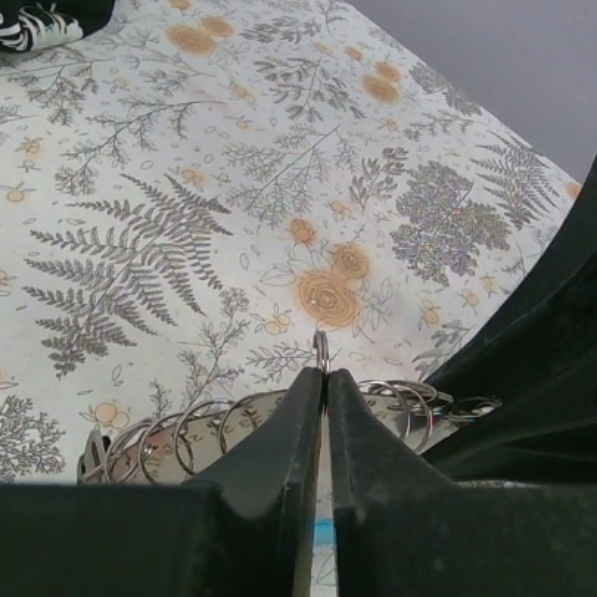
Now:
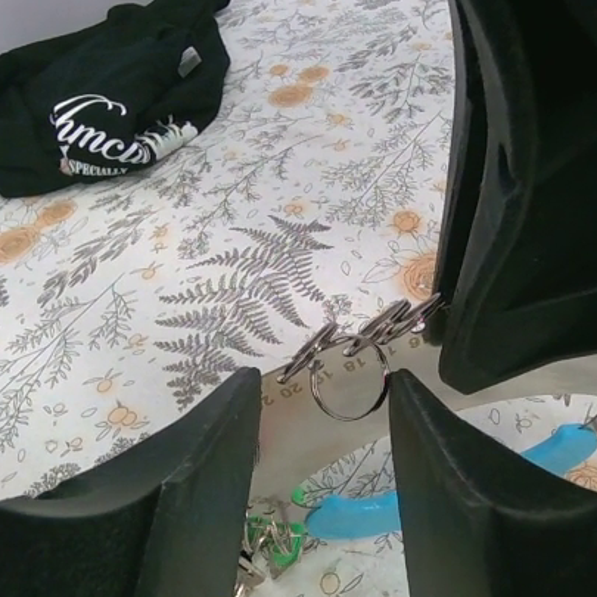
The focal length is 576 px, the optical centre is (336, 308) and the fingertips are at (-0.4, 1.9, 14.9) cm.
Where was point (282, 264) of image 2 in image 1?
[179, 236]
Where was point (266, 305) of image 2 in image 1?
[160, 278]
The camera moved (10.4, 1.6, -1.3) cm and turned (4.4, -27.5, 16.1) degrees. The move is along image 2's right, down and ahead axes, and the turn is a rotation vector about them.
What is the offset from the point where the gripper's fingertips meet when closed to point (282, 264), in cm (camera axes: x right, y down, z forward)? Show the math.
In image 1: (179, 236)
Lens distortion: small
Without the rotation = (179, 236) rotated by (-4.4, 27.5, -16.1) degrees = (450, 288)
Parallax in x = 450 − 282 = 168 px
Pixels from centre = 450 − 336 = 114 px
Depth = (focal length × move right − pixels from centre × move ahead) ÷ parallax = (576 × 10.4 − 114 × (-1.3)) ÷ 168 = (5990.4 − (-148.2)) ÷ 168 = 6138.6 ÷ 168 = 36.5 cm
Right of the camera = (x − centre x) × depth ÷ focal length = (282 − 336) × 36.5 ÷ 576 = -3.4 cm
Down from the camera = (y − centre y) × depth ÷ focal length = (264 − 308) × 36.5 ÷ 576 = -2.8 cm
Offset = (right, down, depth) − fingertips = (-3.4, -2.8, 36.5) − (-0.4, 1.9, 14.9) = (-3.0, -4.7, 21.6) cm
Would the fingertips close on that exact spot? no
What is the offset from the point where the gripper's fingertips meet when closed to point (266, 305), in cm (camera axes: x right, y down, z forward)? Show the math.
In image 1: (160, 278)
Lens distortion: small
Without the rotation = (160, 278) rotated by (-4.4, 27.5, -16.1) degrees = (444, 333)
Parallax in x = 444 − 266 = 178 px
Pixels from centre = 444 − 336 = 108 px
Depth = (focal length × move right − pixels from centre × move ahead) ÷ parallax = (576 × 10.4 − 108 × (-1.3)) ÷ 178 = (5990.4 − (-140.4)) ÷ 178 = 6130.8 ÷ 178 = 34.4 cm
Right of the camera = (x − centre x) × depth ÷ focal length = (266 − 336) × 34.4 ÷ 576 = -4.2 cm
Down from the camera = (y − centre y) × depth ÷ focal length = (305 − 308) × 34.4 ÷ 576 = -0.2 cm
Offset = (right, down, depth) − fingertips = (-4.2, -0.2, 34.4) − (-0.4, 1.9, 14.9) = (-3.8, -2.1, 19.5) cm
Would the fingertips close on that exact spot? no
